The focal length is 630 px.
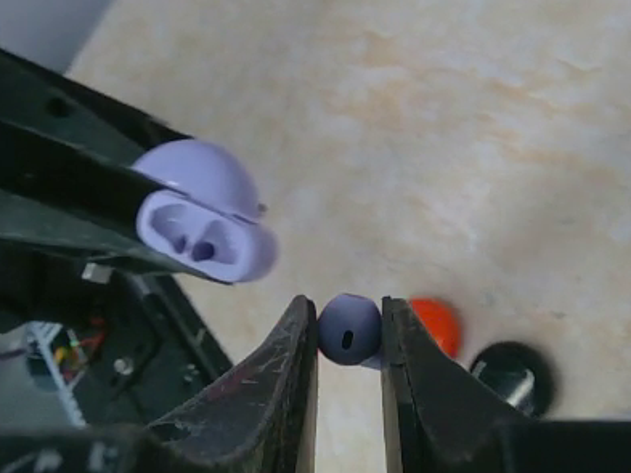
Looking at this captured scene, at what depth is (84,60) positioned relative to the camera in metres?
0.675

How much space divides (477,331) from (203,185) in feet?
0.747

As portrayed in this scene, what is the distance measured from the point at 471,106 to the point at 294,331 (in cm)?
31.8

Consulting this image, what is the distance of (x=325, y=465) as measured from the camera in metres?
0.412

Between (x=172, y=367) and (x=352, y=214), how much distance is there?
192mm

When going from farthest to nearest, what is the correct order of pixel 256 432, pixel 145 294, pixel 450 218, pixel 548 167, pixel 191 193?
pixel 145 294
pixel 450 218
pixel 548 167
pixel 191 193
pixel 256 432

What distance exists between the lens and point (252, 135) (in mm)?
510

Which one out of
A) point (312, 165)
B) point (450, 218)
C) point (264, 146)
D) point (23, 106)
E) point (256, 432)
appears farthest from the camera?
point (264, 146)

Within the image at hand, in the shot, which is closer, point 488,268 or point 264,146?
point 488,268

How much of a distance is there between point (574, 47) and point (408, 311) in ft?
0.996

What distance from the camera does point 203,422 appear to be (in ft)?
0.260

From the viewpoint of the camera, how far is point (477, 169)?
39.0 cm

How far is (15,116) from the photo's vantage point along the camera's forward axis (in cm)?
23.3

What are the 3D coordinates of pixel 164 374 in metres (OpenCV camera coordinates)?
(-0.117, 0.108, 0.509)

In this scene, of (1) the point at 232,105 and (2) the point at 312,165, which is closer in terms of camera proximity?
(2) the point at 312,165

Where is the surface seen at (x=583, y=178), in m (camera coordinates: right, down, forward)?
(0.155, -0.033, 0.350)

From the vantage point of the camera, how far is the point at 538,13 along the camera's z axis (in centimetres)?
38.6

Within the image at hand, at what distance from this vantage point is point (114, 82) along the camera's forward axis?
63.4 centimetres

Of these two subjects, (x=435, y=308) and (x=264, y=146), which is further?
(x=264, y=146)

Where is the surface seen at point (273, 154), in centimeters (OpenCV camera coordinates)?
(-3.1, -6.4, 49.2)

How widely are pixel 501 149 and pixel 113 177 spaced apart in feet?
0.758

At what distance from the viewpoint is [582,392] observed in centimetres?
32.8

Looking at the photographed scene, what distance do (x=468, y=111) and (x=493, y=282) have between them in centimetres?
11.5
